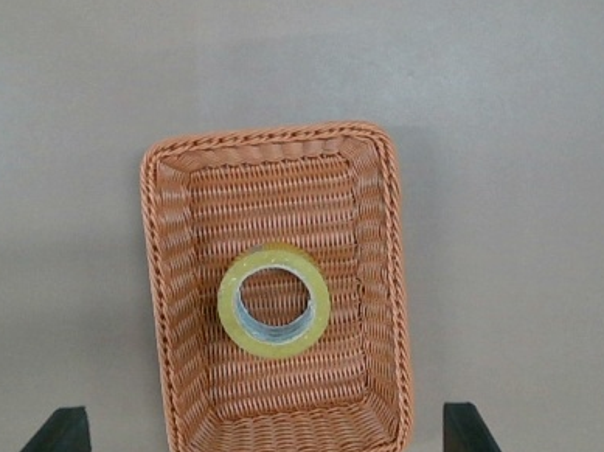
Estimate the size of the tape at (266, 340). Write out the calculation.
Physical size ≈ 11.3 cm
Edges: (248, 252), (298, 352)
Size in the image = √((298 - 248)² + (352 - 252)²) = 112 px
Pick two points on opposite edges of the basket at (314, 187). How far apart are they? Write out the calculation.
Physical size ≈ 24.3 cm
Edges: (156, 312), (403, 287)
Size in the image = √((403 - 156)² + (312 - 287)²) = 248 px
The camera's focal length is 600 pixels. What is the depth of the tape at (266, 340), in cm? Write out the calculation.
Distance from the camera = focal length × physical size / size in the image = 600 × 11.3 / 112 = 60.5 cm
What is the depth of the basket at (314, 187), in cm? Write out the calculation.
Distance from the camera = focal length × physical size / size in the image = 600 × 24.3 / 248 = 58.8 cm
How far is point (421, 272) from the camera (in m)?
0.645
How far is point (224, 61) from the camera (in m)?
0.620
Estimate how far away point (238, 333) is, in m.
0.600
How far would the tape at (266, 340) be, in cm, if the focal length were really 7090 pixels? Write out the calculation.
Distance from the camera = focal length × physical size / size in the image = 7090 × 11.3 / 112 = 715.3 cm
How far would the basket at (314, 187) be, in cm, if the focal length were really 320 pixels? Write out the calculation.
Distance from the camera = focal length × physical size / size in the image = 320 × 24.3 / 248 = 31.4 cm
